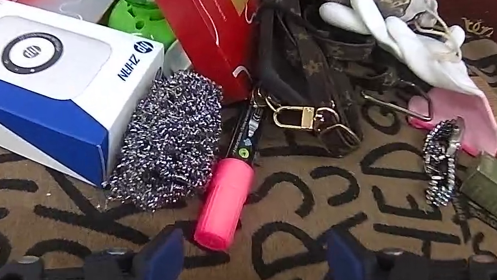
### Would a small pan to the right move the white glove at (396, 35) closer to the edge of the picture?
no

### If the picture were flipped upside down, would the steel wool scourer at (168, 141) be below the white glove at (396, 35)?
no

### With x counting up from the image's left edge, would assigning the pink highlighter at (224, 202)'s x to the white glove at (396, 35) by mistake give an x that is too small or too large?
too small

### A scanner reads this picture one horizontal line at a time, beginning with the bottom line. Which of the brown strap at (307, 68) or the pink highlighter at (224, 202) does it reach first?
the pink highlighter

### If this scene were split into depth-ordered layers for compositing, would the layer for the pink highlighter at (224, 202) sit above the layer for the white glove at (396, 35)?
yes

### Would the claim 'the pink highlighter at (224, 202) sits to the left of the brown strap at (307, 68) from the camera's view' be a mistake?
no

